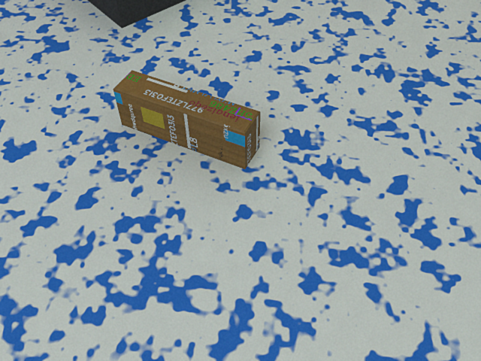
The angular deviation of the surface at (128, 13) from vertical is 0°.
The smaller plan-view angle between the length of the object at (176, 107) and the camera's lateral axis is 26°.
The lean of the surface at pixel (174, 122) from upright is 0°.
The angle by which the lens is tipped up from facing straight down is 41°.
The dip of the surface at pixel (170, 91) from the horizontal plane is 0°.
